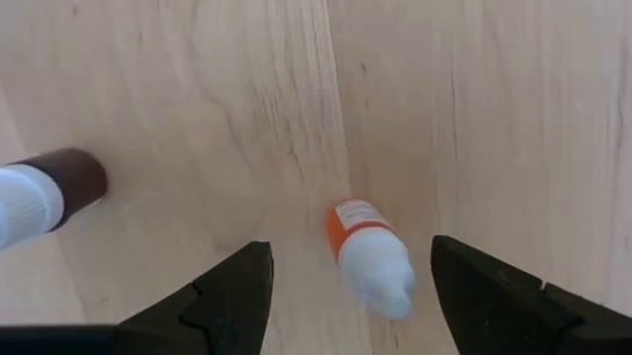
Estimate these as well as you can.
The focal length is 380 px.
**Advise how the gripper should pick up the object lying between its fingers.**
Close the fingers gently around its sides so it isn't squeezed too hard or sent rolling.

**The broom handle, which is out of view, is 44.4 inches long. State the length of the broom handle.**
The broom handle is 44.4 inches long.

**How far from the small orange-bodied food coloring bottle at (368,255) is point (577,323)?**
around 40 millimetres

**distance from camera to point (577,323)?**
around 58 millimetres

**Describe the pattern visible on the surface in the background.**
streaky wood grain

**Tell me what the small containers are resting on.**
They are resting on a light wooden surface.

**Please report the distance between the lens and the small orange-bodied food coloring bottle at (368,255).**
around 83 millimetres

